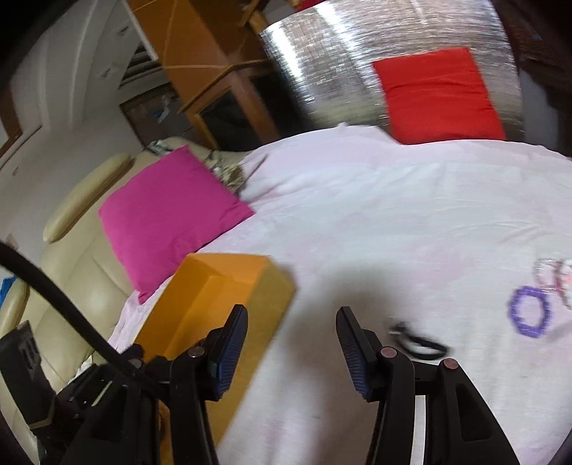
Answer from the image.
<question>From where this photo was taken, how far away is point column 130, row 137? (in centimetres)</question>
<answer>295.6 centimetres</answer>
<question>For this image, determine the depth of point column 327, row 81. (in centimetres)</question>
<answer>70.7 centimetres</answer>
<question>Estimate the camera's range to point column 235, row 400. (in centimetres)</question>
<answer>19.1 centimetres</answer>
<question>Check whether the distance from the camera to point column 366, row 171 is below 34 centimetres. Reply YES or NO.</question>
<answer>NO</answer>
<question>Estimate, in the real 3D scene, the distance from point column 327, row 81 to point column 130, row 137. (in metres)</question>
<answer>4.169 metres</answer>
